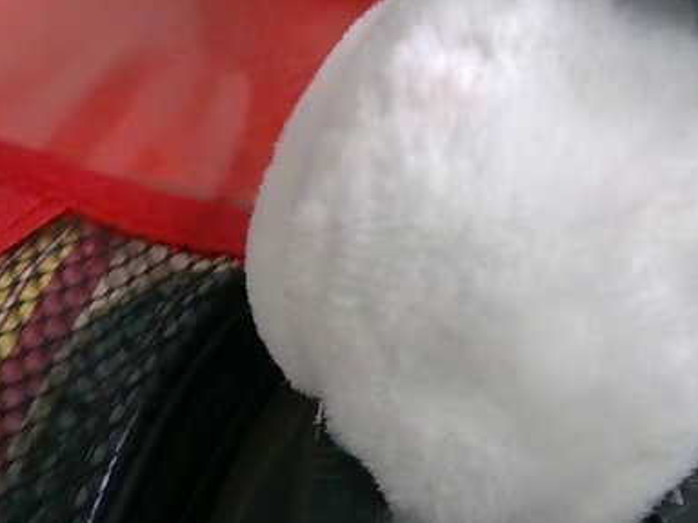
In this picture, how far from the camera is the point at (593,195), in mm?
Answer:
The camera is 55 mm from the point at (593,195).
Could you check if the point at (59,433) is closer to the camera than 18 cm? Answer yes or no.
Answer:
Yes
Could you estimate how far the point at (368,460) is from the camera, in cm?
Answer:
I'd say 6.3 cm.
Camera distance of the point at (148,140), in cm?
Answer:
I'd say 14.1 cm.
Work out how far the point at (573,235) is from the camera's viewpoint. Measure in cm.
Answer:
Estimated at 5.5 cm.
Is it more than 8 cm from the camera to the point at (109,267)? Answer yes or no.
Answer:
Yes
